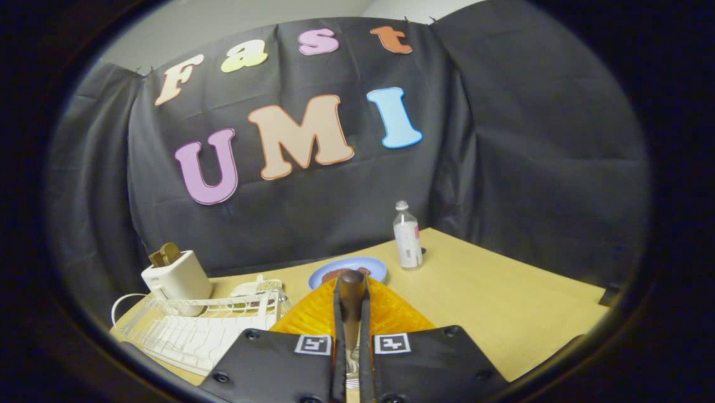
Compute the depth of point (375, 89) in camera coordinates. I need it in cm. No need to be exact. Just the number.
77
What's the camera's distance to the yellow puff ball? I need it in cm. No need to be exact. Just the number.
Not found.
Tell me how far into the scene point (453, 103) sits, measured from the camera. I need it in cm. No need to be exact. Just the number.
79
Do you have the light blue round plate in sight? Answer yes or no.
Yes.
